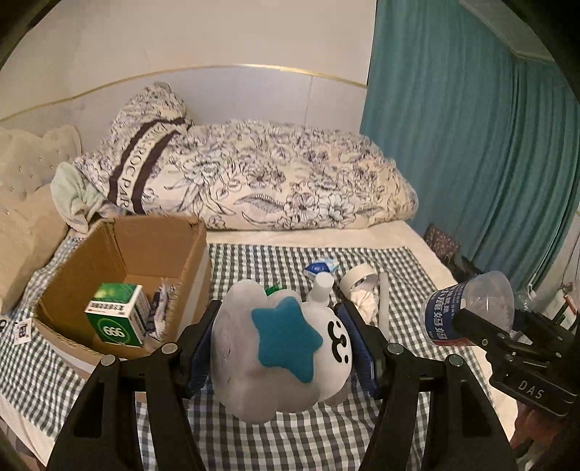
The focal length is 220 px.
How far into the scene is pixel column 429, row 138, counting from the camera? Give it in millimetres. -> Approximately 1182 mm
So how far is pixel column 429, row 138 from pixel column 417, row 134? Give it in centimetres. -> Approximately 11.3 cm
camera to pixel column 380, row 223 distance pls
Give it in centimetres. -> Approximately 74.5 cm
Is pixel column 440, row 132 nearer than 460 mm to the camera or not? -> No
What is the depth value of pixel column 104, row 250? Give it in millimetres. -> Approximately 336 mm
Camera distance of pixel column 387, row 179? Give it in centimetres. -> Approximately 73.8 cm
